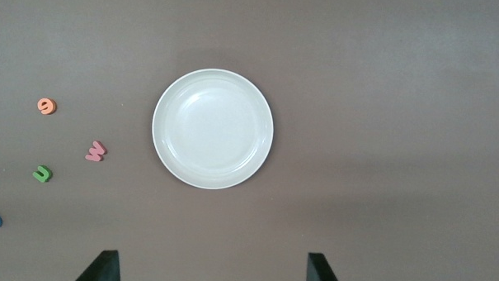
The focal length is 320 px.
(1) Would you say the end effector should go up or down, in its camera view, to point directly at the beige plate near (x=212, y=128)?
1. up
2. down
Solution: 1
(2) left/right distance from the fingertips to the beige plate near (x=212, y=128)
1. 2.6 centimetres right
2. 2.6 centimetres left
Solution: 2
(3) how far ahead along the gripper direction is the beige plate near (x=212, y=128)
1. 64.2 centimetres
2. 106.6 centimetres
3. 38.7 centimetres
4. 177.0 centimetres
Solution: 3
